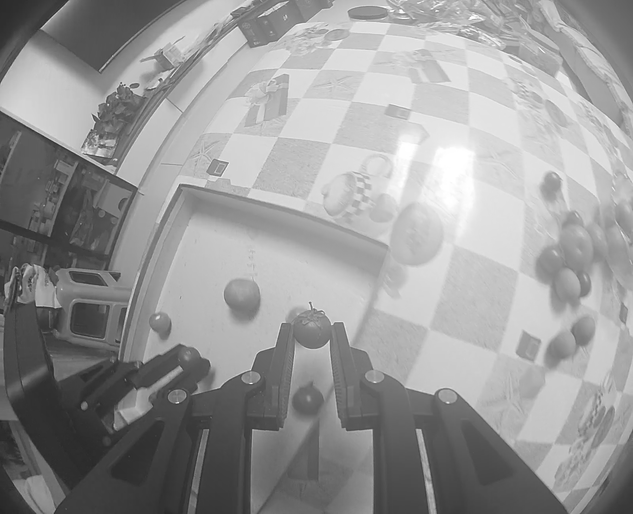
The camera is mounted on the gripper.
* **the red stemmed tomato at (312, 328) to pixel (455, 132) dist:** 9 in
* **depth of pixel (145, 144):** 41 in
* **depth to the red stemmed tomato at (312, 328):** 5 in
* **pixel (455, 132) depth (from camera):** 7 in
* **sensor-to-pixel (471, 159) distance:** 7 in
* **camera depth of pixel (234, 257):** 8 in
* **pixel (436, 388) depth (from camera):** 6 in
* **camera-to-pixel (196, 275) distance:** 9 in
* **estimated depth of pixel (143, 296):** 8 in
